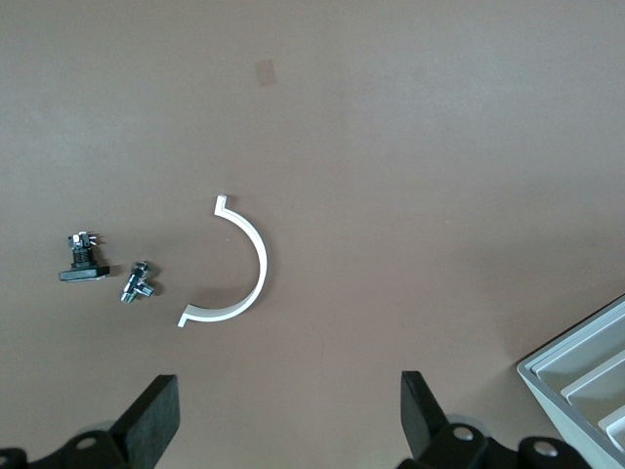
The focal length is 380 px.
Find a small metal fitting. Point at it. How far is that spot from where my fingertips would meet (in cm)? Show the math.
Where the fingertips would meet: pixel (291, 381), depth ≈ 16.4 cm
Small metal fitting: pixel (138, 283), depth ≈ 52.0 cm
Forward = object depth - fingertip depth = 52.0 - 16.4 = 35.6 cm
Right of the fingertips ≈ -23.4 cm
Down from the fingertips ≈ 0.0 cm
Straight-line distance = √(forward² + right² + down²) = √(35.6² + (-23.4)² + 0.0²) = 42.6 cm
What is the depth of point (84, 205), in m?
0.512
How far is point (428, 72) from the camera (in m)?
0.490
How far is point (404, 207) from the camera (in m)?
0.528
